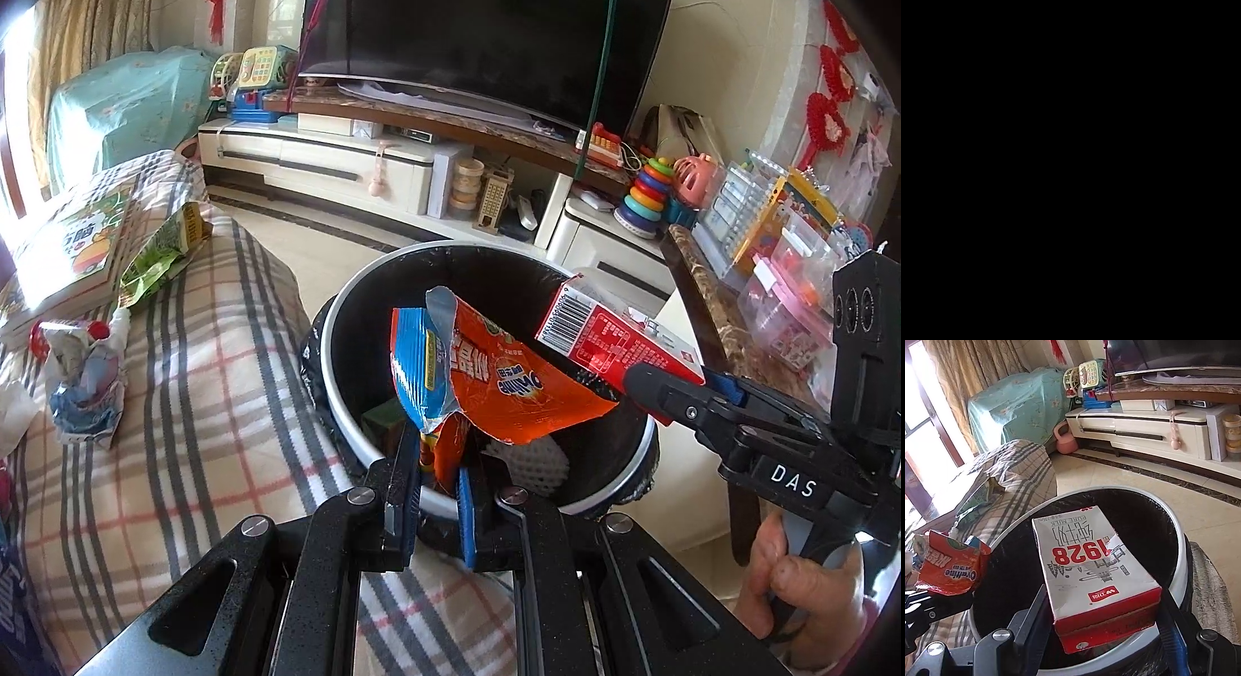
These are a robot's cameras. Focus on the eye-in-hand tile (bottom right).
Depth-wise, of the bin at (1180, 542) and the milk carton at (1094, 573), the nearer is the milk carton.
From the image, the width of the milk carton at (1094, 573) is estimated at 4.6 centimeters.
